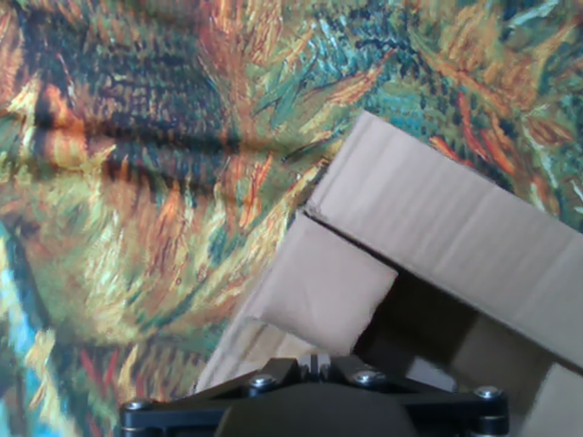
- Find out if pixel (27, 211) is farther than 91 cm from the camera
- no
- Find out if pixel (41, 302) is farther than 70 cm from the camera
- no
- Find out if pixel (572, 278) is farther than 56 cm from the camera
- no
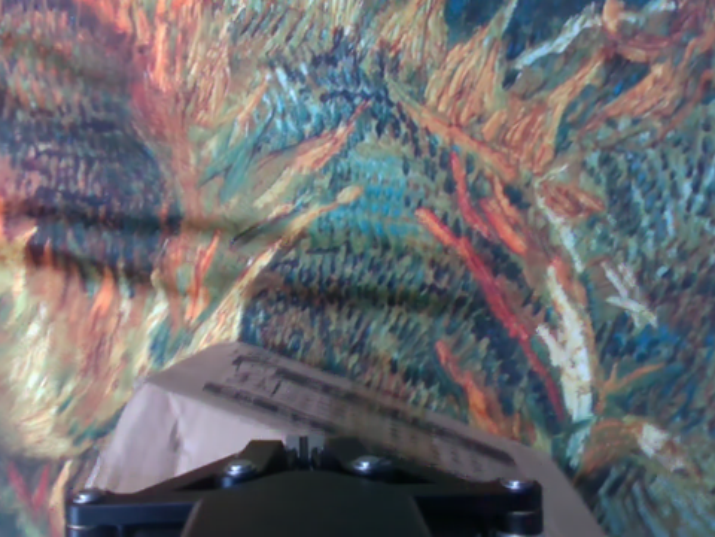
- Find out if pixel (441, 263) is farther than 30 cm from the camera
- yes
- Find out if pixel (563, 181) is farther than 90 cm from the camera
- no
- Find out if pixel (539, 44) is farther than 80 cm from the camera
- no
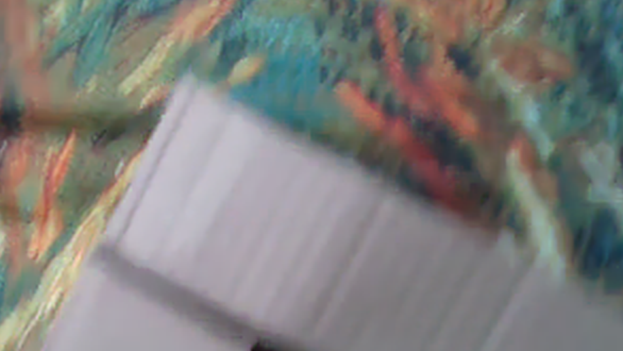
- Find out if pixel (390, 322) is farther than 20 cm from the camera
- yes
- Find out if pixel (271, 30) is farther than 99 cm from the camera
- no
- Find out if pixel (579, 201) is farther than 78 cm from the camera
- no
